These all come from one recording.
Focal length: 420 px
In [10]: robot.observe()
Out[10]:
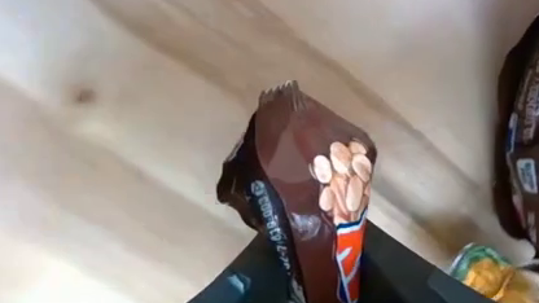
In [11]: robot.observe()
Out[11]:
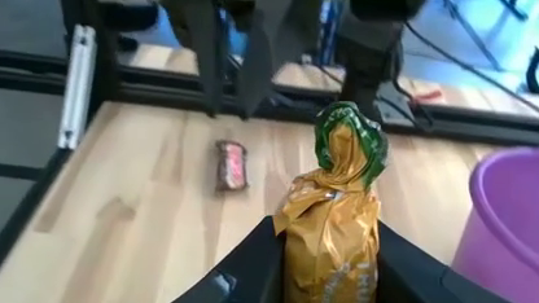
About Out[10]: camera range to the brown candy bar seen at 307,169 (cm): 7.9
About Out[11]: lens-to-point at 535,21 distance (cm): 360.0
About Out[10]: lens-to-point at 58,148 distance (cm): 12.4
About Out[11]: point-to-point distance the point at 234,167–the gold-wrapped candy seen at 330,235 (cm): 41.8
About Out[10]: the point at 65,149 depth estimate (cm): 12.4
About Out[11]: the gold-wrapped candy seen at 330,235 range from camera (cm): 8.1
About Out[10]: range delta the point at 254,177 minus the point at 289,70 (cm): -3.2
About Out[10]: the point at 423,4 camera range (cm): 10.9
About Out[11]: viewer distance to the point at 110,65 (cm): 57.1
